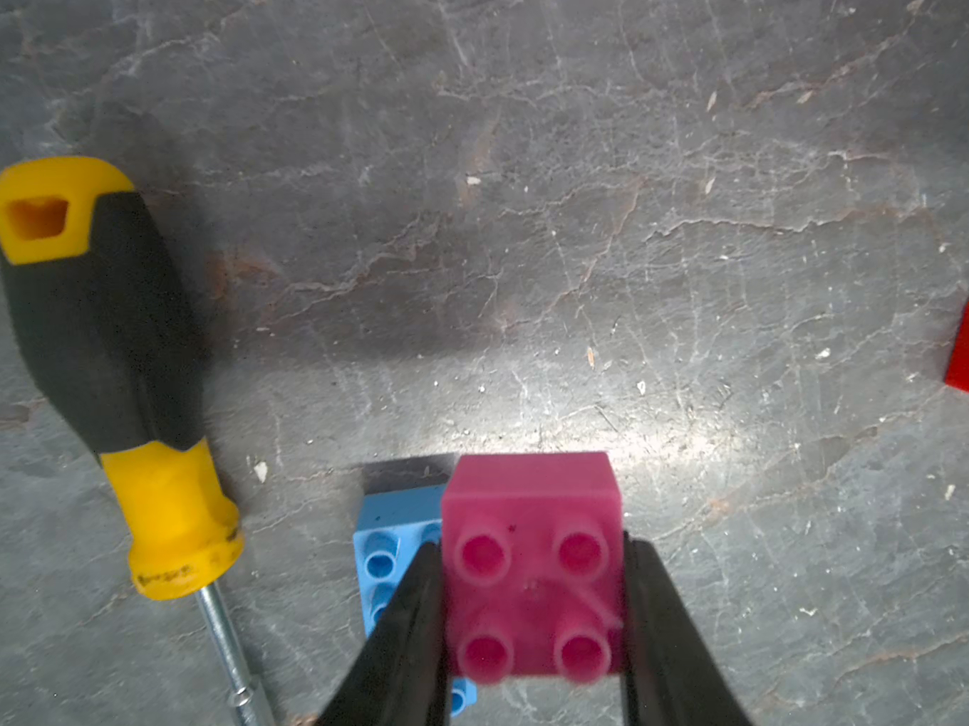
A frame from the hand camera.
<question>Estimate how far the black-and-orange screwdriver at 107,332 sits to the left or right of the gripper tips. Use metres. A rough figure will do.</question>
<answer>0.10 m left</answer>
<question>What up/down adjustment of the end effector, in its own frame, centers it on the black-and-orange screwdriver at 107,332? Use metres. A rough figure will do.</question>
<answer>0.03 m up</answer>
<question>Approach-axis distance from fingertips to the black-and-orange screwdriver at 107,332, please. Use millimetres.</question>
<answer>33 mm</answer>
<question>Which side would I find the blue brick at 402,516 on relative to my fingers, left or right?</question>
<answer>Left</answer>
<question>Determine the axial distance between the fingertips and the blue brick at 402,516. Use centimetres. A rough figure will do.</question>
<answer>4 cm</answer>
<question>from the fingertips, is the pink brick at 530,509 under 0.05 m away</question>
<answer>Yes</answer>
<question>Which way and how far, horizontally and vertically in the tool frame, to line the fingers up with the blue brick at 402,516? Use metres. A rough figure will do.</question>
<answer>0.04 m left and 0.03 m down</answer>
